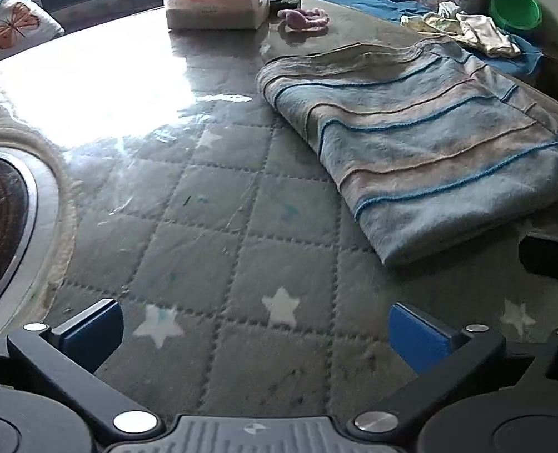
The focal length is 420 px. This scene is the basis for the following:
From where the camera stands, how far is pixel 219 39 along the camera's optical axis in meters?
0.435

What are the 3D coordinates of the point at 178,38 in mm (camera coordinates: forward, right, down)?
(442, -118, -224)

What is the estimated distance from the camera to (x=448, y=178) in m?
0.237

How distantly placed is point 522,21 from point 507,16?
7.0cm

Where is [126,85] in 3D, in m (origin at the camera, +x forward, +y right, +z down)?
(0.353, -0.143, -0.132)

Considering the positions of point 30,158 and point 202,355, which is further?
point 30,158

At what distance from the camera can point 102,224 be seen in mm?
230

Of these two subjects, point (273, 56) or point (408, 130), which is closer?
point (408, 130)

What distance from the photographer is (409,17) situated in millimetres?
1325

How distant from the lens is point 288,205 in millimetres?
242

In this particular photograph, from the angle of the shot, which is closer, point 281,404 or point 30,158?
point 281,404

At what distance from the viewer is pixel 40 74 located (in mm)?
387

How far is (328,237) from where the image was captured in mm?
226

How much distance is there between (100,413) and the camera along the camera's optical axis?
6.4cm

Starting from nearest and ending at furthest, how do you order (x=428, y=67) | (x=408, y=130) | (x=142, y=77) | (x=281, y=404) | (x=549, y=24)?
(x=281, y=404), (x=408, y=130), (x=428, y=67), (x=142, y=77), (x=549, y=24)

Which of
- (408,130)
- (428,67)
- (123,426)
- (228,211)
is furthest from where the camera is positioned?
(428,67)

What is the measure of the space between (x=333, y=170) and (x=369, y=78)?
5.12 inches

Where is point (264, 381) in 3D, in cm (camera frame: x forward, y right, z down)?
(16.7, -0.5, 6.6)

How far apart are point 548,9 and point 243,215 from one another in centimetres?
182.9

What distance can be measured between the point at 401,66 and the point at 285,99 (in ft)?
0.412

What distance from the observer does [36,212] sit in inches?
9.36

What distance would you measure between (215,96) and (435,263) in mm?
226

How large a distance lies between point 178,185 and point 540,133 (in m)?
0.265
